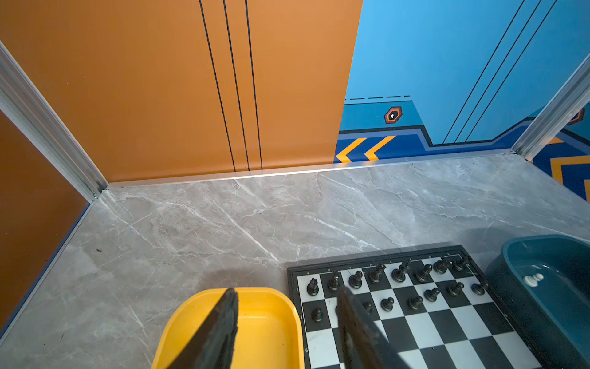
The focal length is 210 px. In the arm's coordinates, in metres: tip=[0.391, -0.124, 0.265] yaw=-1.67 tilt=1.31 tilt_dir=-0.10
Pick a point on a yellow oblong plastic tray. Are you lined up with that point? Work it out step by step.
Yellow oblong plastic tray: pixel (270, 319)
Spot straight below the gripper: below the image
Gap right in the image ≈ -0.015 m
Gap up in the image ≈ 0.063 m
Image right, in the arm's axes = (cos(yaw), sin(yaw)) = (cos(-1.67), sin(-1.67)) = (-0.099, -0.995)
Image up, in the arm's axes = (-sin(yaw), cos(yaw)) = (0.995, -0.099)
Move = gap right * image right + gap up * image up = -0.015 * (-0.099, -0.995) + 0.063 * (0.995, -0.099) = (0.064, 0.009) m
Goal = tip + move = (0.391, -0.124) + (0.064, 0.009) = (0.455, -0.115) m
Distance to move = sqrt(0.064^2 + 0.009^2) = 0.065 m
Lined up (within 0.02 m)? 0.065 >= 0.02, so no
